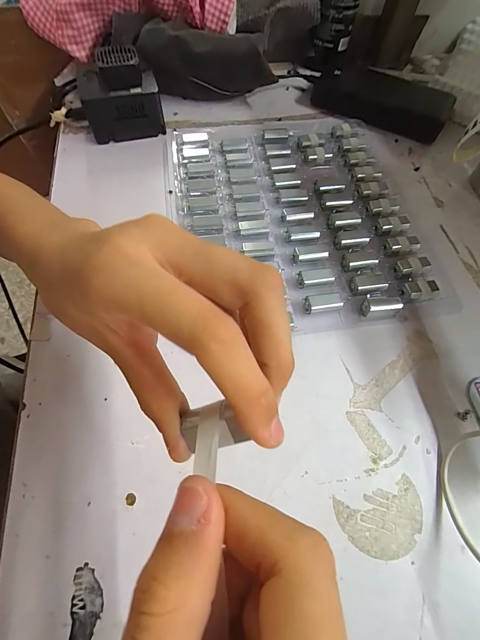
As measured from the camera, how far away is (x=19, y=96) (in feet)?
1.31

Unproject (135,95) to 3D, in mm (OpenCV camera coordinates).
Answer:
(-105, -225, 294)

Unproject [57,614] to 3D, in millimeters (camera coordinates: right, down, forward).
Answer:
(-98, 159, 158)

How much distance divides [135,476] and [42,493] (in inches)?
2.20

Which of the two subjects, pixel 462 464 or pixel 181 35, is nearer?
pixel 462 464

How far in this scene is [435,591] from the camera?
167mm

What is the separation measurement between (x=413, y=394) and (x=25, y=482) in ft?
0.88

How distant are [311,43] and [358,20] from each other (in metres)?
0.06

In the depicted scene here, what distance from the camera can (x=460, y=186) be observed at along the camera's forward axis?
1.044 feet

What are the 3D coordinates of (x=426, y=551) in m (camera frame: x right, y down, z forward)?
(0.111, 0.138, 0.175)

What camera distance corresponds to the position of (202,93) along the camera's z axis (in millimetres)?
351

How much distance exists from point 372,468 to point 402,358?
8.5cm

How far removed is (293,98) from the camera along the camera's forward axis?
0.38 meters

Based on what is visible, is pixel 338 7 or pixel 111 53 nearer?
pixel 111 53

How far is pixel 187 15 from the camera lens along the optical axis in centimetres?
35.2

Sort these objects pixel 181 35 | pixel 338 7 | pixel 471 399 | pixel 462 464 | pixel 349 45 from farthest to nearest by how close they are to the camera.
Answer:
pixel 349 45
pixel 338 7
pixel 181 35
pixel 471 399
pixel 462 464

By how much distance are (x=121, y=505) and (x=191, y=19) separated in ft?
1.66

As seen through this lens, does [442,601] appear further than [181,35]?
No

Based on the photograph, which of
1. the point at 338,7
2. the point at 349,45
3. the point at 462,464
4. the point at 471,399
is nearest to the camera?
the point at 462,464

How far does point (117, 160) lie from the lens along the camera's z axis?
0.33m

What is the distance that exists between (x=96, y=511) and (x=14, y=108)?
0.53 m

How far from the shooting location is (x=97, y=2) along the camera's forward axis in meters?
0.32

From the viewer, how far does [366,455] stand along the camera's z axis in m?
0.20
